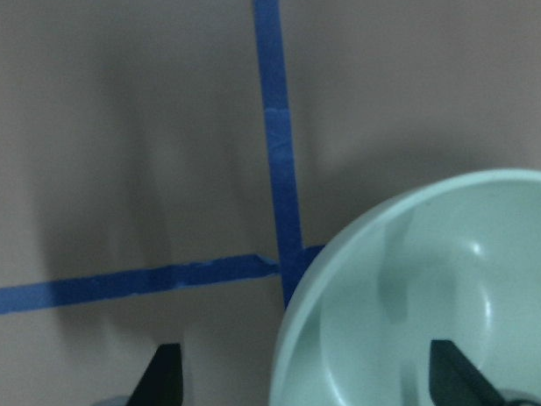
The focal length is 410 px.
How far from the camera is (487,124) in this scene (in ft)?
0.574

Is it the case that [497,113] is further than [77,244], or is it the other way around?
[497,113]

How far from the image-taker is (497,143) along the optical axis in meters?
0.177

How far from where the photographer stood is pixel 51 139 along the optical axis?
146 mm

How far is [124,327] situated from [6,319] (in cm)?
4.2

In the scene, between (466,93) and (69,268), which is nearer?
(69,268)

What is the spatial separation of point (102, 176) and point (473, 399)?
0.140 m

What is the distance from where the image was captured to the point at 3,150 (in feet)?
0.469

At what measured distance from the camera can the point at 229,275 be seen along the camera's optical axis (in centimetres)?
16.0

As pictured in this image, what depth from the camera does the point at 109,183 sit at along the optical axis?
0.151 metres

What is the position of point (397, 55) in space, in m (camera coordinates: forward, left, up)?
(0.166, -0.052, 0.060)

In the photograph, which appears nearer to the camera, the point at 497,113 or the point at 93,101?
the point at 93,101

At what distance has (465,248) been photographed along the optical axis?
160 millimetres

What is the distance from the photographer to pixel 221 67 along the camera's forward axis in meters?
0.154

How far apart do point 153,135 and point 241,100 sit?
3.6 cm

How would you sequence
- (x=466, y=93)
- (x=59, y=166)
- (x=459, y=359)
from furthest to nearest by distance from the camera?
(x=466, y=93), (x=59, y=166), (x=459, y=359)

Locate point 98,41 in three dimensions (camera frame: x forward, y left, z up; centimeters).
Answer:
(14.6, 6.2, 5.8)

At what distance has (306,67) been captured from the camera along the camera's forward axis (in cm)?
16.0

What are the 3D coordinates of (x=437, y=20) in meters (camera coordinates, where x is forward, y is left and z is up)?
(0.167, -0.068, 0.075)

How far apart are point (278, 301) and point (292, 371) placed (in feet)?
0.095

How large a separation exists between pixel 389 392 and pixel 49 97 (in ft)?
0.564

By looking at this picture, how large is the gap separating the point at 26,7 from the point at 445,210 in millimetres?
166

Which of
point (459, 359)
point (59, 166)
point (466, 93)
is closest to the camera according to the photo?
point (459, 359)
